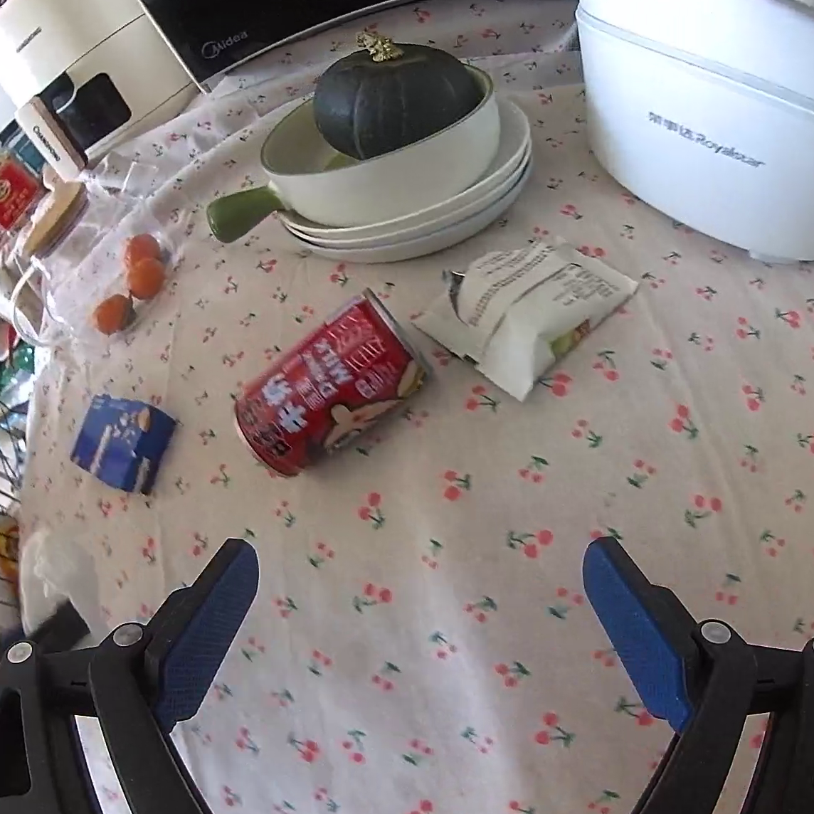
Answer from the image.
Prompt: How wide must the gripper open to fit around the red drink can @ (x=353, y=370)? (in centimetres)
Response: around 4.9 centimetres

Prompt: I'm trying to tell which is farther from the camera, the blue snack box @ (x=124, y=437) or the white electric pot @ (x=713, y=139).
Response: the blue snack box

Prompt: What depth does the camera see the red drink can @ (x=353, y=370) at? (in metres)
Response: around 0.177 metres

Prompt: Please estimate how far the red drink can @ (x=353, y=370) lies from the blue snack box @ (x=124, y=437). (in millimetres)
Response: around 176 millimetres

